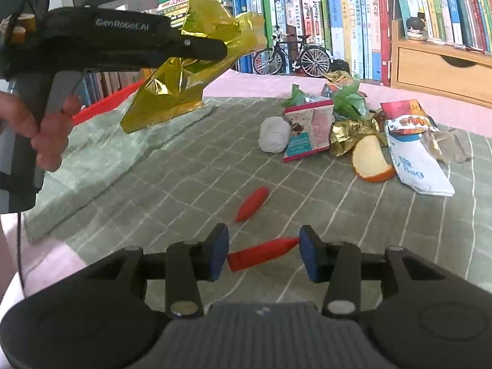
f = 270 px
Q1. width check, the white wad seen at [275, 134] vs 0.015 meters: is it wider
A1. yes

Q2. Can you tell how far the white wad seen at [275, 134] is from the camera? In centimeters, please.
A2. approximately 28.4 centimeters

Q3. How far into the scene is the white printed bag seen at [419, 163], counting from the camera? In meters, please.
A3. approximately 0.225 meters

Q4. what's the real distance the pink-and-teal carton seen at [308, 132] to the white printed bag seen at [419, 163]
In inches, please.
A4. approximately 4.5 inches

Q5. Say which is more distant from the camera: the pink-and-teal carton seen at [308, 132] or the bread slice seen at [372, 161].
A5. the pink-and-teal carton

